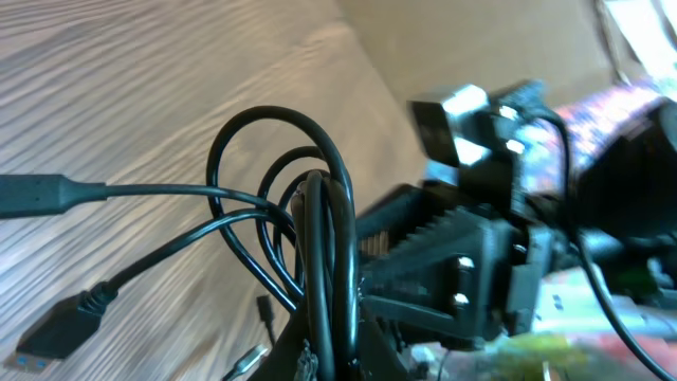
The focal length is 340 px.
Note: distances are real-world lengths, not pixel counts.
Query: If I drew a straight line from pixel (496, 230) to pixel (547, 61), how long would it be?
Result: The estimated distance from pixel (547, 61) to pixel (496, 230) is 29.3 inches.
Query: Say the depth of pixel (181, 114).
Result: The estimated depth of pixel (181, 114) from the camera is 14.1 inches.
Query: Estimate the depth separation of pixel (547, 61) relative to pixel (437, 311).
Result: Subtracting the depth of pixel (437, 311) from that of pixel (547, 61) gives 22.0 inches.
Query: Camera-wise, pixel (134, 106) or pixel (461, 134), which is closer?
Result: Pixel (134, 106) and pixel (461, 134) differ in depth, and the closer of them is pixel (461, 134).
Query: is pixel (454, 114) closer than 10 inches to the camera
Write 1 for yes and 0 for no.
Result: 1
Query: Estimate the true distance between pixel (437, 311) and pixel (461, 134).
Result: Measured point to point, pixel (437, 311) and pixel (461, 134) are 3.7 inches apart.
